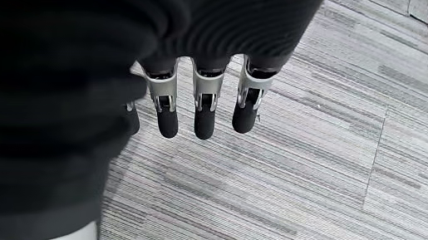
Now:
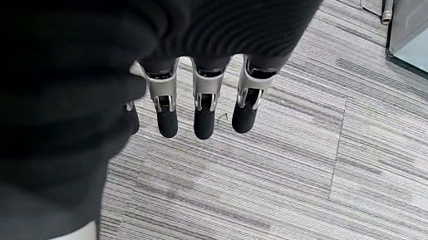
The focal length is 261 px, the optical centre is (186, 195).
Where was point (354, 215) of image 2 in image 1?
[388, 229]
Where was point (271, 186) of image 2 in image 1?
[300, 192]
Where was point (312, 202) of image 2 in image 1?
[343, 211]
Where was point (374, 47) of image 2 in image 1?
[420, 56]
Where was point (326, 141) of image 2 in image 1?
[362, 150]
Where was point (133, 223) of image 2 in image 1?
[158, 217]
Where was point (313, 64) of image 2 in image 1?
[354, 70]
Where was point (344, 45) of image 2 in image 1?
[388, 52]
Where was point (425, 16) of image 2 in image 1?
out of view
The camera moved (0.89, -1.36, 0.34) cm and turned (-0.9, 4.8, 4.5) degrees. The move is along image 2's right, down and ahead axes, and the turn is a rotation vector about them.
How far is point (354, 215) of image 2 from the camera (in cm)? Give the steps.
Same point in image 1: (388, 229)
Lens distortion: small
Corrected for the turn = (388, 229) rotated by (0.9, -4.8, -4.5) degrees = (357, 209)
Disparity in y = 209 - 215 = -6 px, too small to triangulate
Depth by eye ≈ 61.5 cm
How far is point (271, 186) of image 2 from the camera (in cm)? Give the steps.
Same point in image 1: (300, 192)
Lens distortion: small
Corrected for the turn = (300, 192) rotated by (0.9, -4.8, -4.5) degrees = (274, 180)
Disparity in y = 180 - 186 = -6 px, too small to triangulate
Depth by eye ≈ 59.8 cm
